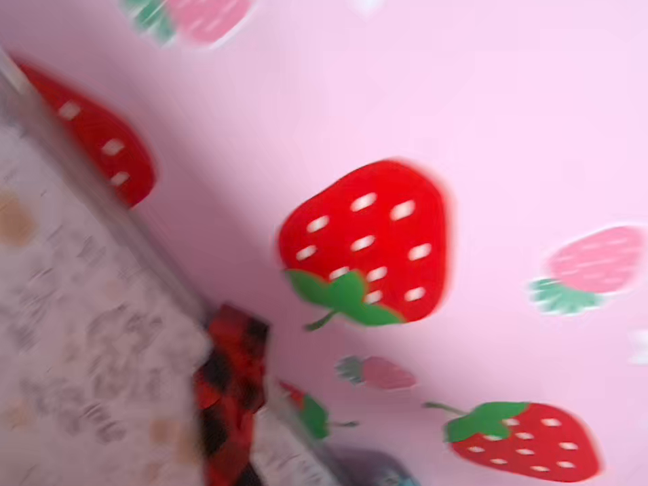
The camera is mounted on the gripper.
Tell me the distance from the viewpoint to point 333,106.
approx. 329 millimetres
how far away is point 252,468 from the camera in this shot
approx. 465 millimetres
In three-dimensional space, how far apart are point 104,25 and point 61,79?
approx. 67 millimetres
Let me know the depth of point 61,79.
approx. 365 millimetres
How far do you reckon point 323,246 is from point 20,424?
approx. 279 millimetres
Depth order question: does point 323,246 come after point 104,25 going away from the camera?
yes
